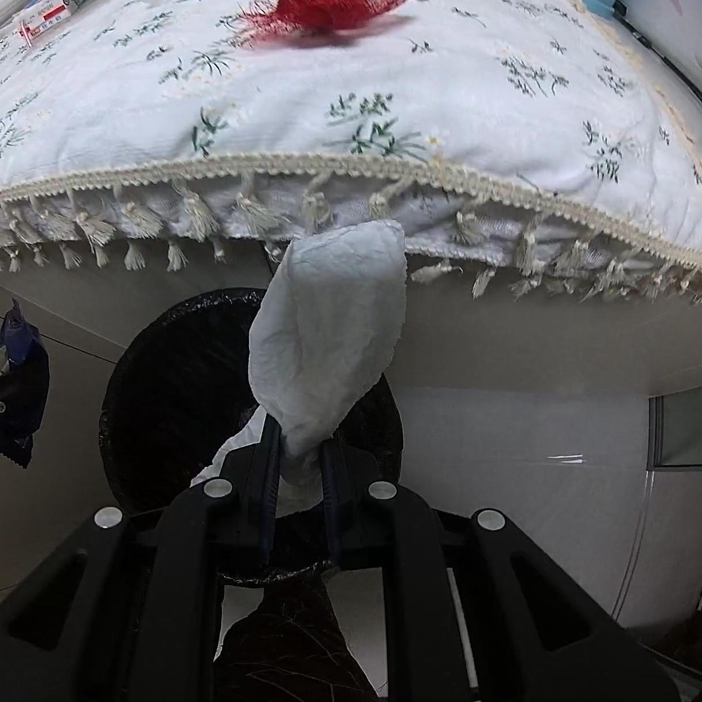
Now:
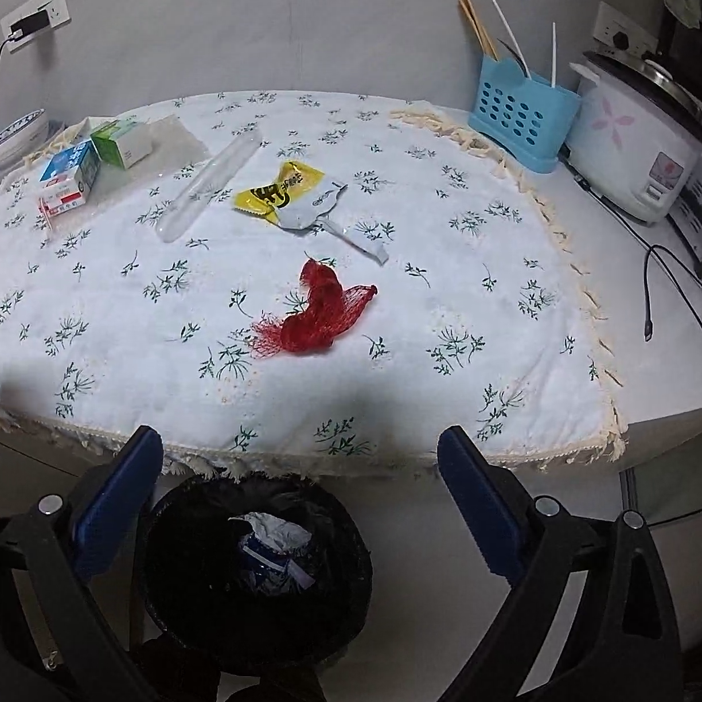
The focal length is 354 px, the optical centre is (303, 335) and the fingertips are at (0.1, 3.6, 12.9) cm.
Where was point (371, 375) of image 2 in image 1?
[414, 62]
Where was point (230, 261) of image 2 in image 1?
[224, 3]
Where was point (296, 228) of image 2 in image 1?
out of view
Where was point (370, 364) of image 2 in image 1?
[412, 56]
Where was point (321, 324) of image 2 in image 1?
out of view
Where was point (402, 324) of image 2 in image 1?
[454, 40]
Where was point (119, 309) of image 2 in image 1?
[82, 65]
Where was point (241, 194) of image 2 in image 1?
out of view
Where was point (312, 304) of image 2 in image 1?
out of view
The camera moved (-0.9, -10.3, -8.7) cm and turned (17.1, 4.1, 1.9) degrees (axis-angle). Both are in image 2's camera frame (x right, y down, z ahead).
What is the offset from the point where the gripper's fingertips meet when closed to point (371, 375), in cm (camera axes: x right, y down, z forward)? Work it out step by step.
Match in image 1: (414, 62)
Lens distortion: too large to triangulate
Depth ≈ 23.0 cm
Right of the camera = (x − centre x) × depth ÷ focal length = (371 − 303) × 23.0 ÷ 354 = 4.4 cm
Down from the camera = (y − centre y) × depth ÷ focal length = (375 − 335) × 23.0 ÷ 354 = 2.6 cm
Offset = (right, down, depth) − fingertips = (4.4, 2.6, 23.0) − (0.1, 3.6, 12.9) = (4.3, -1.0, 10.1) cm
Would the fingertips close on that exact spot? no
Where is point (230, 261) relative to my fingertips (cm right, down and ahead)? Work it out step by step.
Match in image 1: (224, 3)
Lens distortion: too large to triangulate
Depth ≈ 28.9 cm
Right of the camera ≈ -6.2 cm
Down from the camera ≈ -6.2 cm
Offset = (right, down, depth) − fingertips = (-6.2, -6.2, 28.9) − (0.1, 3.6, 12.9) = (-6.3, -9.8, 16.0) cm
Would the fingertips close on that exact spot? no
